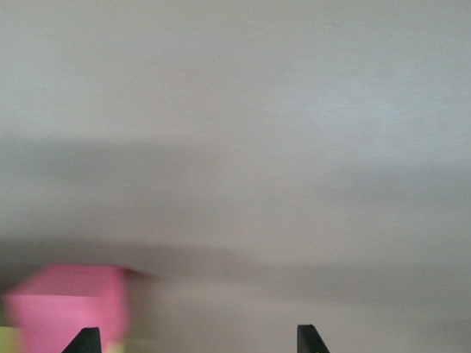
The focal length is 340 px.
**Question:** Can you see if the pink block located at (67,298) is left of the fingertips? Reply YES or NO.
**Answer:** YES

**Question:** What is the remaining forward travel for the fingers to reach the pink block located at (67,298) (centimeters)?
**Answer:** Estimated 6.2 centimeters.

